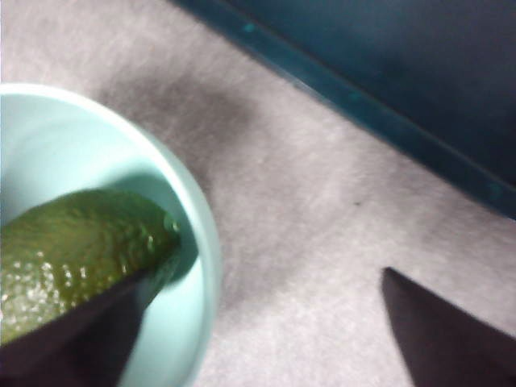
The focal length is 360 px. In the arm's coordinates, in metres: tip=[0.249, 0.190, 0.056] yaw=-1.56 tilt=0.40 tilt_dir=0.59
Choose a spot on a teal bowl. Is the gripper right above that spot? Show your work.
Teal bowl: pixel (202, 226)
Spot straight below the gripper: (283, 258)
Error right in the image ≈ -0.014 m
Error up in the image ≈ 0.020 m
Image right, in the arm's axes = (cos(yaw), sin(yaw)) = (cos(-1.56), sin(-1.56)) = (0.011, -1.000)
Image up, in the arm's axes = (-sin(yaw), cos(yaw)) = (1.000, 0.011)
Move = error right × image right + error up × image up = -0.014 × (0.011, -1.000) + 0.020 × (1.000, 0.011) = (0.020, 0.014) m
New position = tip + move = (0.249, 0.190) + (0.020, 0.014) = (0.269, 0.204) m
Distance to move = √(0.020² + 0.014²) = 0.024 m
Lined up (within 0.02 m)? 0.024 ≥ 0.02, so no
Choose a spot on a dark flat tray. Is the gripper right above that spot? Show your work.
Dark flat tray: pixel (387, 48)
Spot straight below the gripper: (283, 258)
Error right in the image ≈ 0.039 m
Error up in the image ≈ 0.084 m
Image right, in the arm's axes = (cos(yaw), sin(yaw)) = (cos(-1.56), sin(-1.56)) = (0.011, -1.000)
Image up, in the arm's axes = (-sin(yaw), cos(yaw)) = (1.000, 0.011)
Move = error right × image right + error up × image up = 0.039 × (0.011, -1.000) + 0.084 × (1.000, 0.011) = (0.084, -0.038) m
New position = tip + move = (0.249, 0.190) + (0.084, -0.038) = (0.333, 0.152) m
Distance to move = √(0.084² + (-0.038)²) = 0.092 m
Lined up (within 0.02 m)? 0.092 ≥ 0.02, so no
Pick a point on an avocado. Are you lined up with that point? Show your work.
Avocado: pixel (73, 251)
Spot straight below the gripper: (283, 258)
Error right in the image ≈ -0.053 m
Error up in the image ≈ 0.012 m
Image right, in the arm's axes = (cos(yaw), sin(yaw)) = (cos(-1.56), sin(-1.56)) = (0.011, -1.000)
Image up, in the arm's axes = (-sin(yaw), cos(yaw)) = (1.000, 0.011)
Move = error right × image right + error up × image up = -0.053 × (0.011, -1.000) + 0.012 × (1.000, 0.011) = (0.011, 0.053) m
New position = tip + move = (0.249, 0.190) + (0.011, 0.053) = (0.260, 0.243) m
Distance to move = √(0.011² + 0.053²) = 0.054 m
Lined up (within 0.02 m)? 0.054 ≥ 0.02, so no
